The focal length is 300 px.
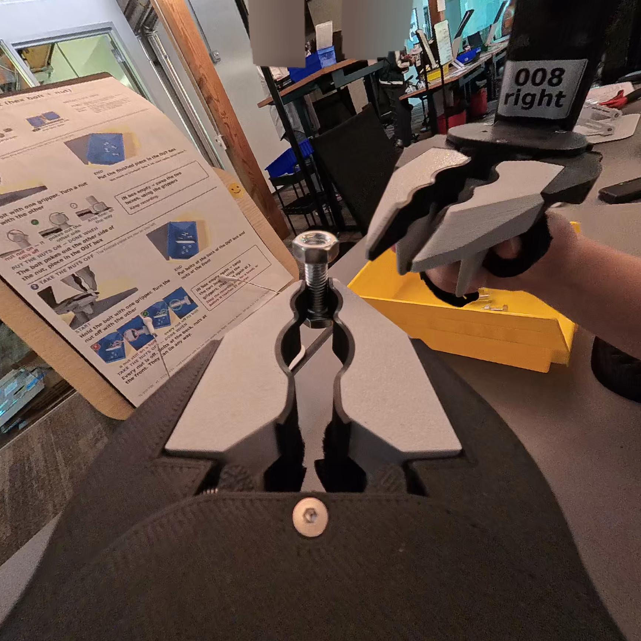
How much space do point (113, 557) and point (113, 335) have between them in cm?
38.5

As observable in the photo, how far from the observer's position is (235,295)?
0.45 meters

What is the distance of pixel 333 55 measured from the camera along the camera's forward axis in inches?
79.38

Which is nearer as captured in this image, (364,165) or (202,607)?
(202,607)

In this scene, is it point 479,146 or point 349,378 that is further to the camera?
point 479,146

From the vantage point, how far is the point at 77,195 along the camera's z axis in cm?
35.6

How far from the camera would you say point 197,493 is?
0.06 metres

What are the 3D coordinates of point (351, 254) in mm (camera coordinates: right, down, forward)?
(86, -187, 827)

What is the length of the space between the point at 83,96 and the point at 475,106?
5.53 metres

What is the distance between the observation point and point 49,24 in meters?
2.62

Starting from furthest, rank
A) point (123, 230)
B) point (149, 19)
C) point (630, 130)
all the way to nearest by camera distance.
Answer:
point (149, 19), point (630, 130), point (123, 230)

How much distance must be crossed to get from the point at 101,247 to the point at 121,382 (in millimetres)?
166

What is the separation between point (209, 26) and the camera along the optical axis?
4.08 m

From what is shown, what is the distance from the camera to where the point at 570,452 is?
1.000 feet

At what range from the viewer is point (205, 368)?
0.09m

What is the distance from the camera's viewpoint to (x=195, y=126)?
409.0cm

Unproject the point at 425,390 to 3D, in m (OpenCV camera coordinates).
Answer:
(0.027, 0.018, 0.078)

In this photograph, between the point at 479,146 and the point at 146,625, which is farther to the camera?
the point at 479,146

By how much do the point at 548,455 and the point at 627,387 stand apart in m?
0.12

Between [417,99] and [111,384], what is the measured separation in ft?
17.25

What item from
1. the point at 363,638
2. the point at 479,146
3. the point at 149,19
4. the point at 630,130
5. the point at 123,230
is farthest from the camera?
the point at 149,19

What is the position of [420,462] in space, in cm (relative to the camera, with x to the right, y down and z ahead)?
(2.1, 2.9, 6.3)

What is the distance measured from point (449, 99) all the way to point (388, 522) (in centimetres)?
502.4
